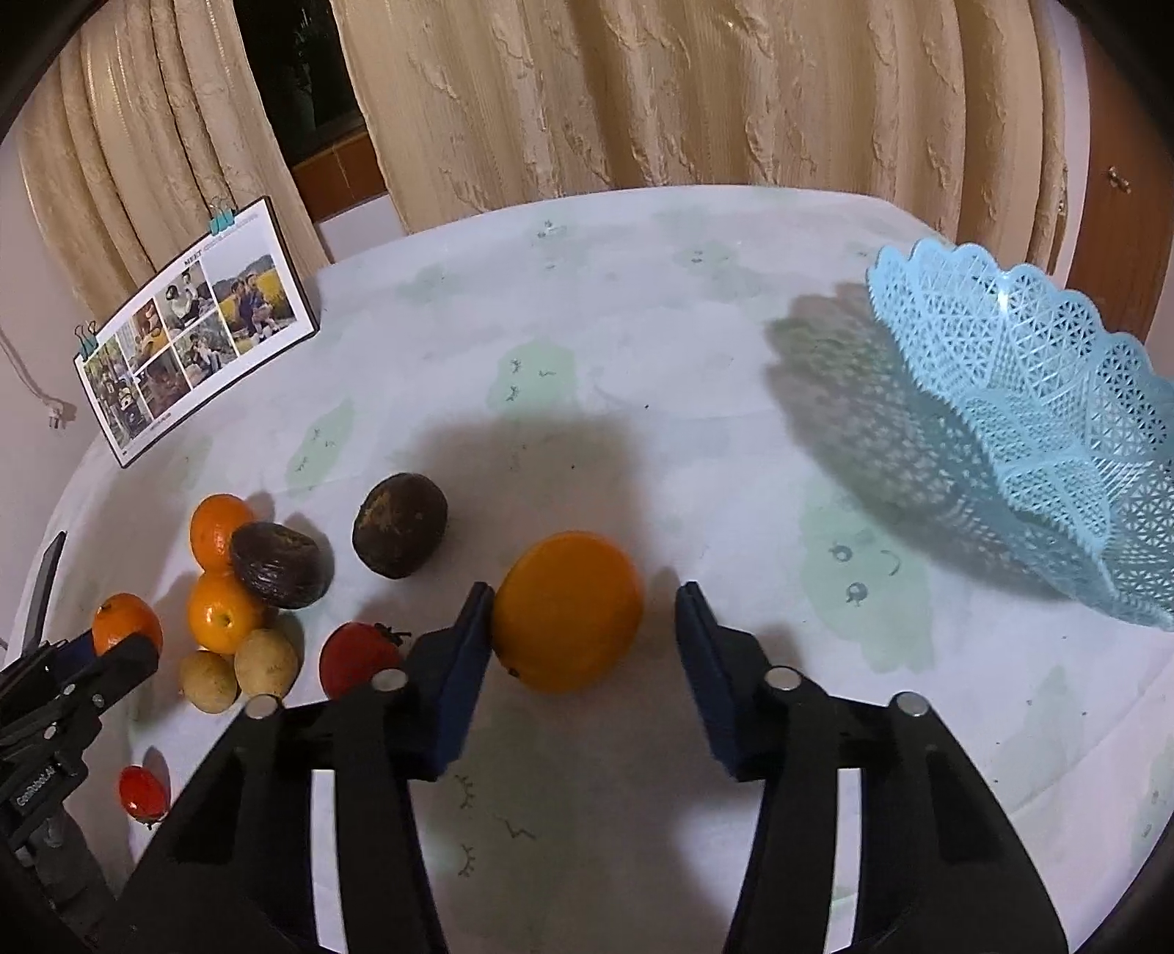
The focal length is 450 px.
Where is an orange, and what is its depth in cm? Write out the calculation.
Pixel: (569, 607)
Edge pixels: (516, 674), (618, 549)
Size in pixels = sqrt((618 - 516)^2 + (674 - 549)^2) = 161 px
Real size ≈ 4.1 cm
Depth = focal length * real size / size in pixels = 450 * 4.1 / 161 = 11.5 cm
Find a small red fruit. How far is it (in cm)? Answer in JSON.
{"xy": [356, 650], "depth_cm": 11.2}
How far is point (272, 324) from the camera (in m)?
0.313
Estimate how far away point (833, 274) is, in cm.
24.0
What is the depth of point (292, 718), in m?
0.065
